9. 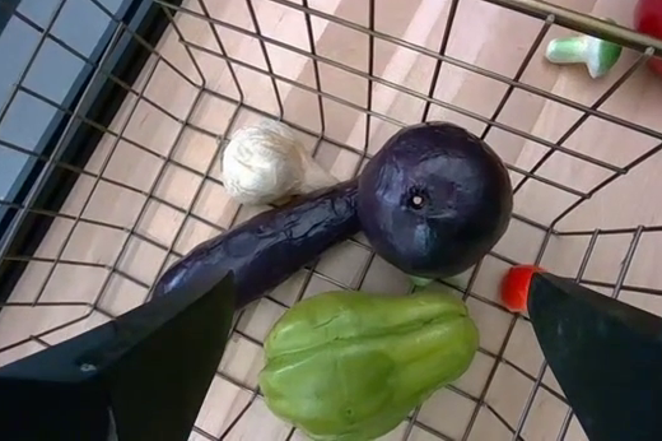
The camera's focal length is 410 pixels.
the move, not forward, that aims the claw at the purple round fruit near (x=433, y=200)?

right 24 millimetres, up 4 millimetres

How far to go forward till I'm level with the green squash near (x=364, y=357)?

approximately 50 millimetres

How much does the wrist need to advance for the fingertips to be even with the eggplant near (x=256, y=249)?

approximately 92 millimetres

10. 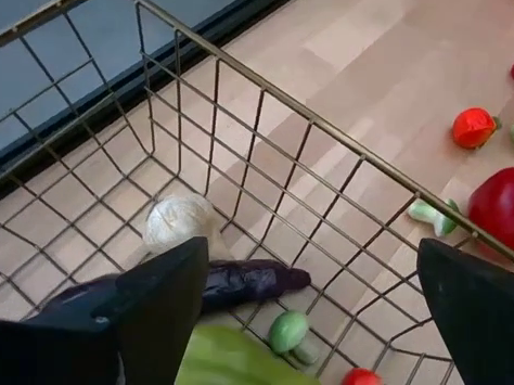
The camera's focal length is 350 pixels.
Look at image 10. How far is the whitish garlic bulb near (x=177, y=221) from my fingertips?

approximately 133 millimetres

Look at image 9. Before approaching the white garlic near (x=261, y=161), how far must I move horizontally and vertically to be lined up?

left 55 millimetres, up 10 millimetres

